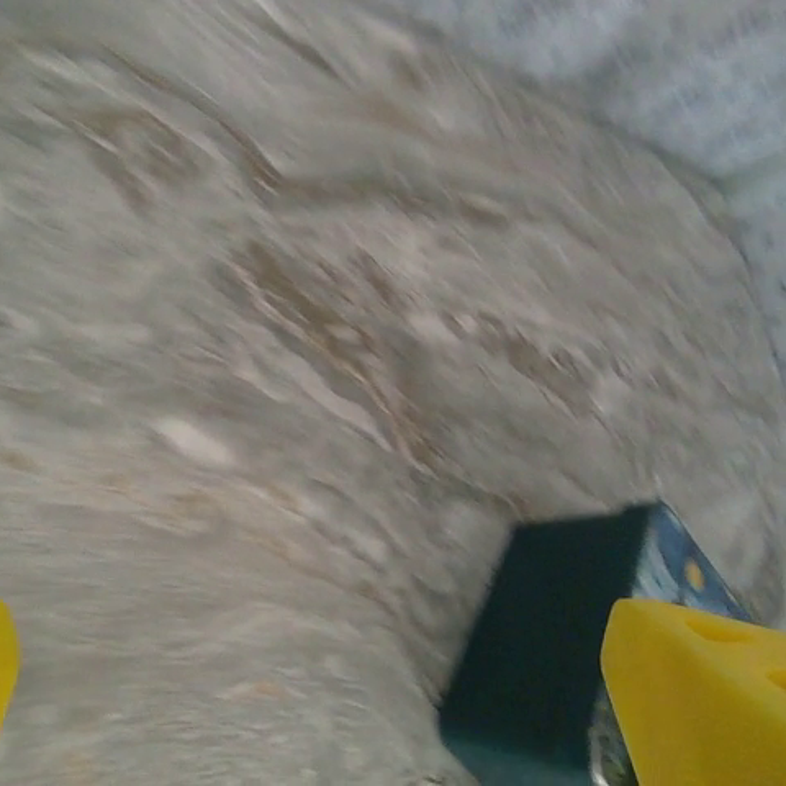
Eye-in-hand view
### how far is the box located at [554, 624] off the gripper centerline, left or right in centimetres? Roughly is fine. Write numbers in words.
eleven centimetres to the right

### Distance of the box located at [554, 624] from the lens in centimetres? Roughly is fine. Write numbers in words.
twenty-seven centimetres

